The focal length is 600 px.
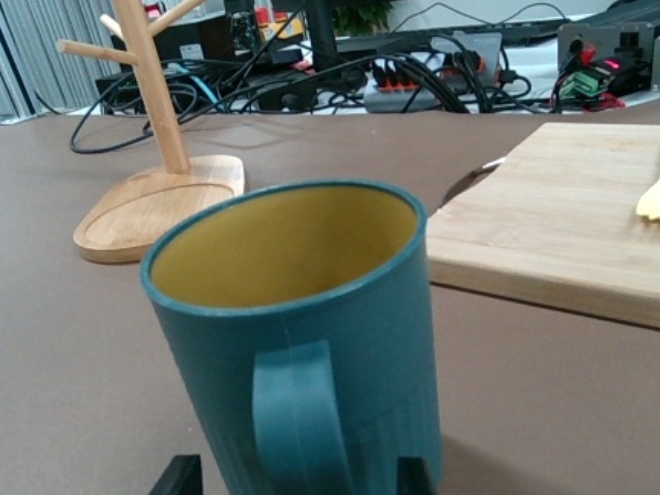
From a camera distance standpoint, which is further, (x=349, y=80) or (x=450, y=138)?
(x=349, y=80)

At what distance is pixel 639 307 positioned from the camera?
25.6 centimetres

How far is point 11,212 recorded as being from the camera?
1.947ft

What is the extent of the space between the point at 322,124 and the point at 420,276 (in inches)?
21.91

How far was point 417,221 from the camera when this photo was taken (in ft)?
0.550

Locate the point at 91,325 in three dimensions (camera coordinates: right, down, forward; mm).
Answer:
(-141, 46, 347)

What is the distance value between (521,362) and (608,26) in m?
0.563

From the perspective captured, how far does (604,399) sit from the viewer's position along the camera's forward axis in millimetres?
221

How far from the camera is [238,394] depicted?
0.483 ft

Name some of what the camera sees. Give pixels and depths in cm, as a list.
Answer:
- rack [152, 109]: 55.0 cm
- cup [299, 354]: 13.5 cm

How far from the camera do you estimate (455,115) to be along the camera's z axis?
62.2 cm

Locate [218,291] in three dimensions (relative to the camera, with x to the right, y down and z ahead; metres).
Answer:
(-0.038, 0.015, 0.200)

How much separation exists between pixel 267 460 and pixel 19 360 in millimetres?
257

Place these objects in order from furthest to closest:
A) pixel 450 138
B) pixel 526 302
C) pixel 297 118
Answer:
pixel 297 118 > pixel 450 138 > pixel 526 302

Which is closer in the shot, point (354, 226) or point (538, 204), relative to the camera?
point (354, 226)

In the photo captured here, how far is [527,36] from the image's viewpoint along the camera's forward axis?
3.192 feet

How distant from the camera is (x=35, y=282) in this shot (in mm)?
420

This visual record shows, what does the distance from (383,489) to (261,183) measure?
0.395 m
